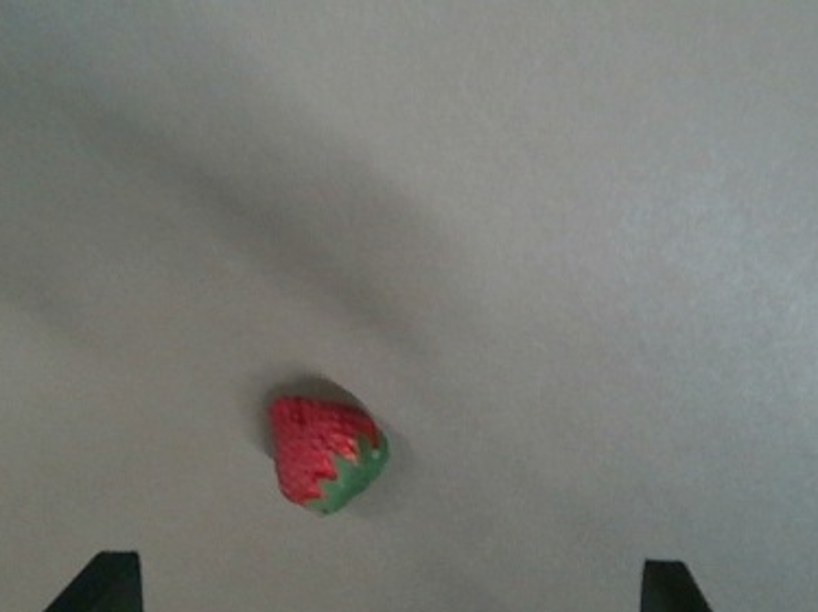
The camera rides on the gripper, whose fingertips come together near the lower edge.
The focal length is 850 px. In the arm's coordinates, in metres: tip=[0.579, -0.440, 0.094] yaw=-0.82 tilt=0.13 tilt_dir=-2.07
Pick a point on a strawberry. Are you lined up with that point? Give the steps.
Strawberry: at (331, 446)
Where the gripper would land: (398, 425)
Gap right in the image ≈ -0.018 m
Gap up in the image ≈ 0.003 m
Image right, in the arm's axes = (cos(yaw), sin(yaw)) = (cos(-0.82), sin(-0.82)) = (0.682, -0.731)
Image up, in the arm's axes = (-sin(yaw), cos(yaw)) = (0.731, 0.682)
Move = gap right × image right + gap up × image up = -0.018 × (0.682, -0.731) + 0.003 × (0.731, 0.682) = (-0.010, 0.015) m
Goal = tip + move = (0.579, -0.440) + (-0.010, 0.015) = (0.569, -0.425) m
Distance to move = √((-0.010)² + 0.015²) = 0.018 m
Lined up (within 0.02 m)? 0.018 < 0.02, so yes
